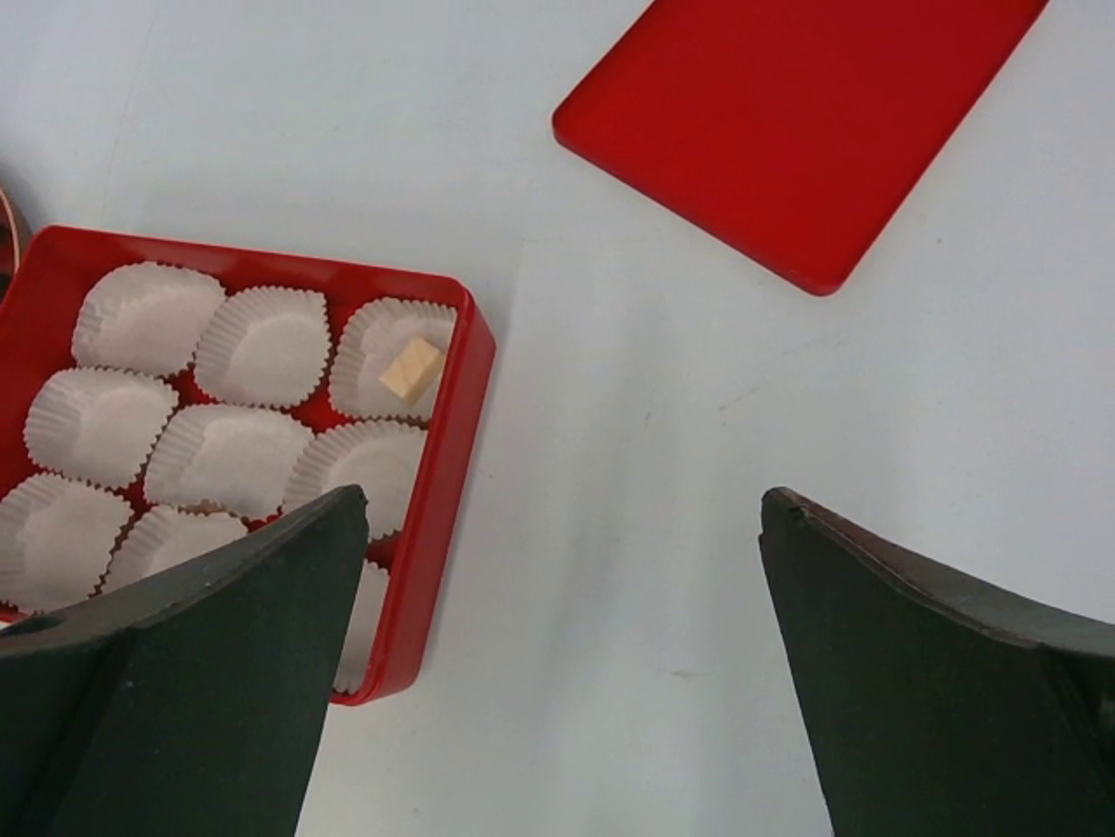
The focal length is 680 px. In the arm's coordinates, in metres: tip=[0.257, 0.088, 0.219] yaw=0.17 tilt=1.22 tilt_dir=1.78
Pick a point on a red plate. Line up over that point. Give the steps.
Red plate: pixel (784, 122)
Going straight down, the gripper lands at: (613, 587)
Offset right in the picture ≈ 0.110 m
Offset up in the picture ≈ 0.263 m
Picture right, in the arm's axes = (cos(yaw), sin(yaw)) = (cos(0.17), sin(0.17)) = (0.986, 0.169)
Picture up, in the arm's axes = (-sin(yaw), cos(yaw)) = (-0.169, 0.986)
Move = offset right * picture right + offset up * picture up = 0.110 * (0.986, 0.169) + 0.263 * (-0.169, 0.986) = (0.064, 0.278) m
Target = tip + move = (0.257, 0.088) + (0.064, 0.278) = (0.321, 0.366) m
Distance to move = sqrt(0.064^2 + 0.278^2) = 0.285 m
Lined up already (within 0.02 m)? 0.285 >= 0.02, so no
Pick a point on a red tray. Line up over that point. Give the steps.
Red tray: pixel (67, 260)
Going straight down, the gripper lands at: (613, 587)
Offset right in the picture ≈ -0.297 m
Offset up in the picture ≈ 0.178 m
Picture right, in the arm's axes = (cos(yaw), sin(yaw)) = (cos(0.17), sin(0.17)) = (0.986, 0.169)
Picture up, in the arm's axes = (-sin(yaw), cos(yaw)) = (-0.169, 0.986)
Move = offset right * picture right + offset up * picture up = -0.297 * (0.986, 0.169) + 0.178 * (-0.169, 0.986) = (-0.323, 0.125) m
Target = tip + move = (0.257, 0.088) + (-0.323, 0.125) = (-0.066, 0.213) m
Distance to move = sqrt((-0.323)^2 + 0.125^2) = 0.346 m
Lined up already (within 0.02 m)? 0.346 >= 0.02, so no
